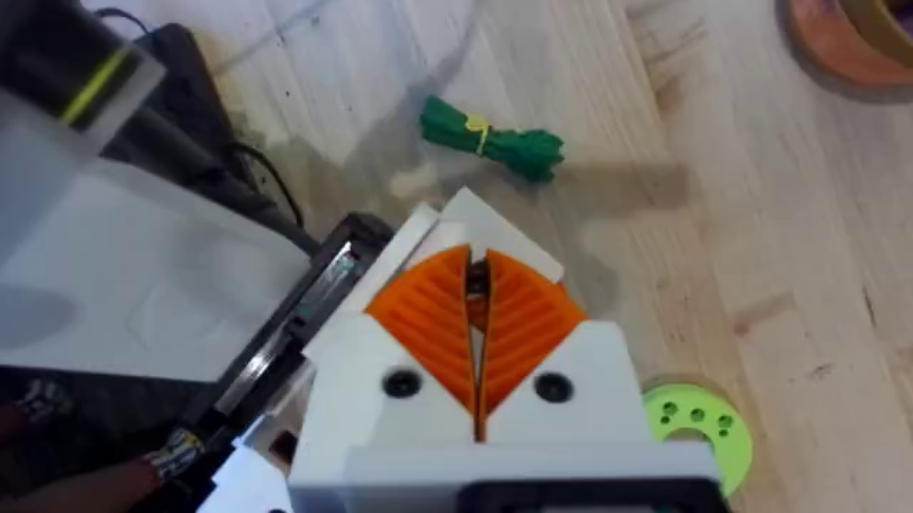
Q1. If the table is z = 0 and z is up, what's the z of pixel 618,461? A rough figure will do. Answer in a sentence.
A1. Its height is 30 centimeters.

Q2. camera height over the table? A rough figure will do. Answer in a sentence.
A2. The camera is at 38 centimeters.

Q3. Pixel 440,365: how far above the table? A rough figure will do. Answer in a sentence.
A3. Its height is 28 centimeters.

